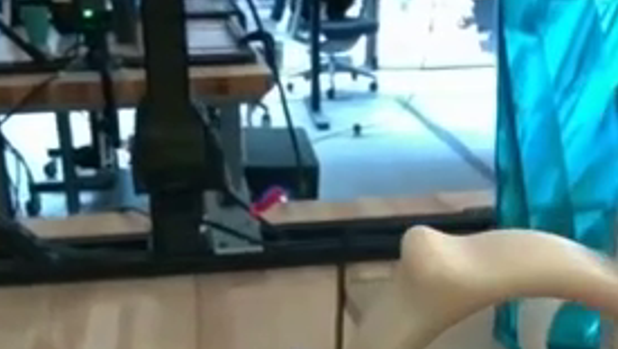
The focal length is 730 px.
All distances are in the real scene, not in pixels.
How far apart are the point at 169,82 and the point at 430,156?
3445 millimetres

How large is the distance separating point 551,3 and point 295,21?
15.329 feet

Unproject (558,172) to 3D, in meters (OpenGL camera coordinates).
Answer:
(0.097, 0.000, -0.292)

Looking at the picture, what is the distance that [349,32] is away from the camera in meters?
4.769

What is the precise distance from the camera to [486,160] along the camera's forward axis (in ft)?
13.104

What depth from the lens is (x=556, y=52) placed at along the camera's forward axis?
0.923 ft

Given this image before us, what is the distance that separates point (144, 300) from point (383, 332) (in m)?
0.635

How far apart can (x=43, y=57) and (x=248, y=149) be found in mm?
754

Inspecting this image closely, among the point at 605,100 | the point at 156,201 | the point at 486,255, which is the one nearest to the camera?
the point at 486,255

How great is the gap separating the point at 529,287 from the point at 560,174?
22.6 centimetres

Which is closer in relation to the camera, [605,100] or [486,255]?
[486,255]

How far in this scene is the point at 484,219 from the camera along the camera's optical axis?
832 mm

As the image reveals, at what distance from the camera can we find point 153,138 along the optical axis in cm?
68.1

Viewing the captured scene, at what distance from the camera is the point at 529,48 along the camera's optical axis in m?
0.289

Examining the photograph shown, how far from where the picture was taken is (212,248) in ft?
2.453

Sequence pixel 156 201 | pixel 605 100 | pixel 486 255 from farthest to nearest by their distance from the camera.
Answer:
pixel 156 201, pixel 605 100, pixel 486 255

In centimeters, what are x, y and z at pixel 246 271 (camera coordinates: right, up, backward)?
(-6.5, -10.0, -74.5)

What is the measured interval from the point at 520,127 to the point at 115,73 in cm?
155.5

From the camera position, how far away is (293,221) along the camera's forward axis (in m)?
0.826

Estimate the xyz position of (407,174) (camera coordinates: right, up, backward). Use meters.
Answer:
(0.493, -0.009, -3.731)

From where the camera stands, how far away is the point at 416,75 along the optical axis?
4866 mm

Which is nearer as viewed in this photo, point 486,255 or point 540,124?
point 486,255
